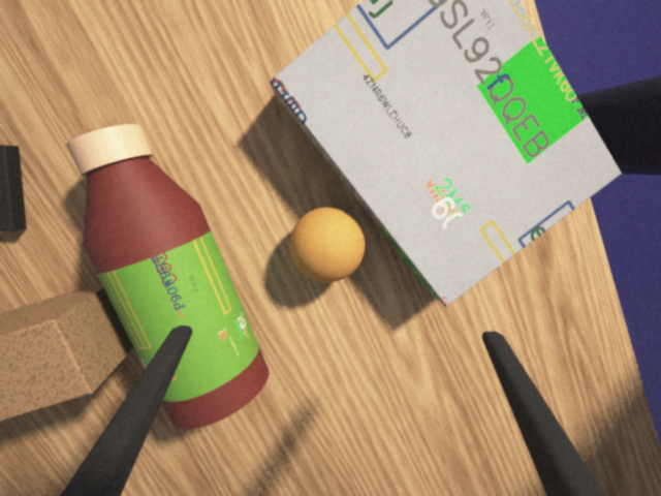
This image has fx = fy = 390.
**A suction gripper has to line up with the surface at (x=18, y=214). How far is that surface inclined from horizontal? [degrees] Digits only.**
90

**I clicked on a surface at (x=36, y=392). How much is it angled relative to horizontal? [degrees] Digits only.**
0

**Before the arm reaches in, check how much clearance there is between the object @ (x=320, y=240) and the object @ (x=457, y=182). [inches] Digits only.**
0.3

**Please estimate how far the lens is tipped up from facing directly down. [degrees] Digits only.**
13

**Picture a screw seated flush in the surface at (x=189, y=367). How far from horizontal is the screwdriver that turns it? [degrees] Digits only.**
84

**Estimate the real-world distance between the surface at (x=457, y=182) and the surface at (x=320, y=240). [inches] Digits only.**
2.6

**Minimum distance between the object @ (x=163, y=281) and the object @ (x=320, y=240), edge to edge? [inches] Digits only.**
1.2

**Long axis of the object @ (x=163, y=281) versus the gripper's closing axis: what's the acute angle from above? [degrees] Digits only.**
71

